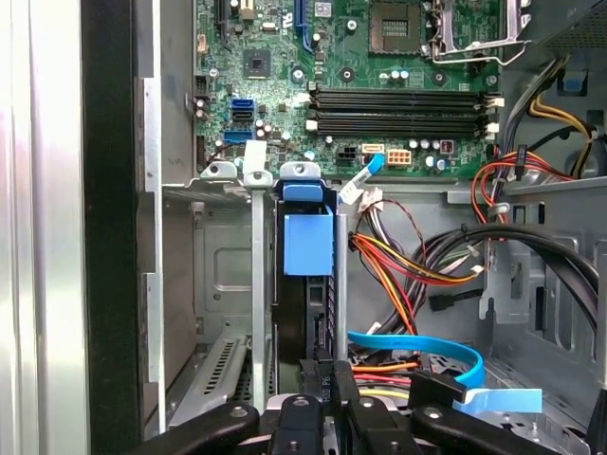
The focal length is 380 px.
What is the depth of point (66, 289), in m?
0.313
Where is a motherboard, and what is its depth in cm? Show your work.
Location: (334, 81)
Edges: (195, 87), (498, 89)
Size in the image = sqrt((498 - 195)^2 + (89 - 87)^2) = 303 px
True size: about 24.4 cm
Distance = focal length * true size / size in the image = 380 * 24.4 / 303 = 30.6 cm
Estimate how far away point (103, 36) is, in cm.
13.8
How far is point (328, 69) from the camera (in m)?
0.299
